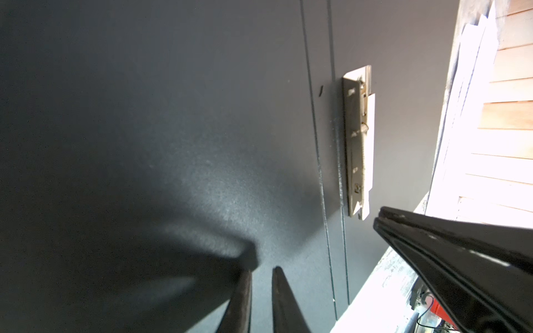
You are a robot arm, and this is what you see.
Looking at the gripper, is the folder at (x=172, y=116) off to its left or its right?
Left
